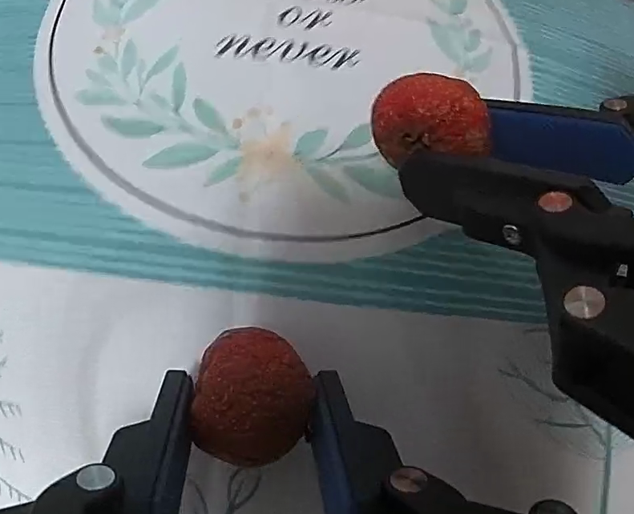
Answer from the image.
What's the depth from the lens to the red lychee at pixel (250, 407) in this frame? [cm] 10.2
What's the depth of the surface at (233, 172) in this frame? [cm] 15.4
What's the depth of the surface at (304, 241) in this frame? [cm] 15.0
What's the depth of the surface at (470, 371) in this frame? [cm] 14.5
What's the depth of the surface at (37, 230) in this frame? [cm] 13.8
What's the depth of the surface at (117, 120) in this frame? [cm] 15.4
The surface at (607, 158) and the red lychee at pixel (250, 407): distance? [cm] 11.0
